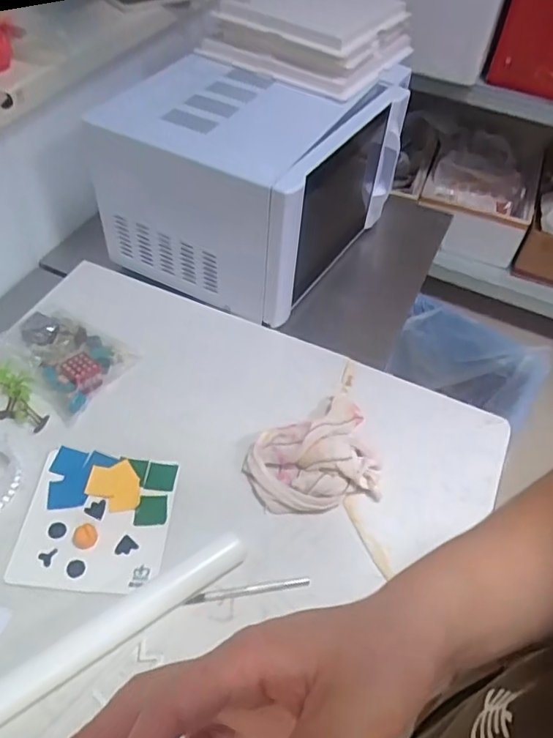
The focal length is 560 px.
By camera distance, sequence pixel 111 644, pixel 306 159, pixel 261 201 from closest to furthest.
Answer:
pixel 111 644, pixel 261 201, pixel 306 159

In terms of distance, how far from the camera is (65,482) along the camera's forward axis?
2.241 feet

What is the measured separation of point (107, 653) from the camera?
1.865 feet

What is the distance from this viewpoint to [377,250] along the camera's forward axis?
3.571 ft

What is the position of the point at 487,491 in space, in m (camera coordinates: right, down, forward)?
(0.275, 0.160, 0.724)

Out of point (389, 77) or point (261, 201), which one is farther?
point (389, 77)

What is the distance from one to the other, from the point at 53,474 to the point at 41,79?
1.873 ft

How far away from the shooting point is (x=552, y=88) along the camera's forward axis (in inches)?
54.62

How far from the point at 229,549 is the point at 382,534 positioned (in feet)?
0.620

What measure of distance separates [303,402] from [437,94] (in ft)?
3.800

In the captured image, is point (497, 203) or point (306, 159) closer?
point (306, 159)

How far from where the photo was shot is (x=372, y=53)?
90.3 centimetres

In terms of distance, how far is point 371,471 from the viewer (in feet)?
2.251

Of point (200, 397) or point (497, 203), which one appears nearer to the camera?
point (200, 397)

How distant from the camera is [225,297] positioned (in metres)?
0.891

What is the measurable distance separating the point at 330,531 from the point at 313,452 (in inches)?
3.73

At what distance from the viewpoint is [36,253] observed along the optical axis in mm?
958

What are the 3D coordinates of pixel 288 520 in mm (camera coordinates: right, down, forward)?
(14, 180, 660)

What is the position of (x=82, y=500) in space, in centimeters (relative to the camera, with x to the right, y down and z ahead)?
(-23.5, 15.9, 67.1)

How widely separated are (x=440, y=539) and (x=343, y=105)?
25.23 inches

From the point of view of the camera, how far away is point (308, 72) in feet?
2.782

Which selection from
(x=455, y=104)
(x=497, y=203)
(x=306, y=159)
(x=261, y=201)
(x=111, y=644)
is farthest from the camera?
(x=497, y=203)

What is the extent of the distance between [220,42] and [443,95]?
0.886 m
